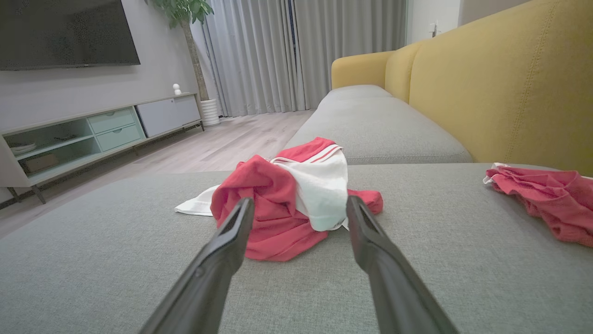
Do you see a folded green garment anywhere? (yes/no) No.
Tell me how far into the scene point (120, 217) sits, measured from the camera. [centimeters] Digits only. 37.1
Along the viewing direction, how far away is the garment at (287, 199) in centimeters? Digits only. 23.1
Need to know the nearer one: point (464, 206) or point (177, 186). point (464, 206)
